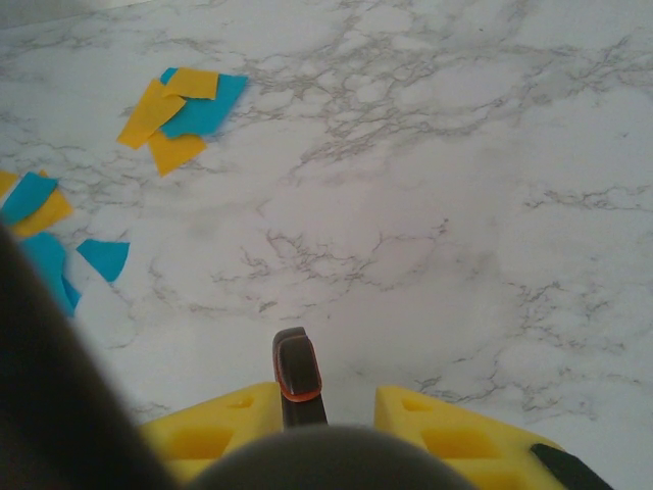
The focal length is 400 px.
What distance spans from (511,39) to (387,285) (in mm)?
283

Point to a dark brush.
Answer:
(296, 373)

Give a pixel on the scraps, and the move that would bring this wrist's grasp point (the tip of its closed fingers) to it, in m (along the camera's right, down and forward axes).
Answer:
(184, 110), offset (-0.141, -0.172, 0.302)

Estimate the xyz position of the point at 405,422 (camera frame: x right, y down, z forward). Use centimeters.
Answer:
(1.4, 3.1, 7.0)

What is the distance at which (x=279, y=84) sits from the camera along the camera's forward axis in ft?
1.31

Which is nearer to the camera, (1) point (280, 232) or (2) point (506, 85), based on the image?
(1) point (280, 232)

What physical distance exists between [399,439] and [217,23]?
0.49 m

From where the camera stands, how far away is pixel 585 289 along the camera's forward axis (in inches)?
11.42

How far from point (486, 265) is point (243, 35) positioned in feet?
1.14

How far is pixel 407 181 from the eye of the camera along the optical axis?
34.1 cm

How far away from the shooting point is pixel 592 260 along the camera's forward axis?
11.72 inches

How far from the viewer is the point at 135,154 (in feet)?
1.26

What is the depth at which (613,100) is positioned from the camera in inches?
13.80

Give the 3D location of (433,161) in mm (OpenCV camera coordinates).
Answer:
(92, -75, 345)

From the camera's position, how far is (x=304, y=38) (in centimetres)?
42.0

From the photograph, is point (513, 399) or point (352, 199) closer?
point (513, 399)

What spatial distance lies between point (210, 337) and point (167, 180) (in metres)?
0.15

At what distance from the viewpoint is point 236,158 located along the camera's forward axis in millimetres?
368

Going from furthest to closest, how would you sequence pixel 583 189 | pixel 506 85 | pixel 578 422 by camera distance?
1. pixel 506 85
2. pixel 583 189
3. pixel 578 422
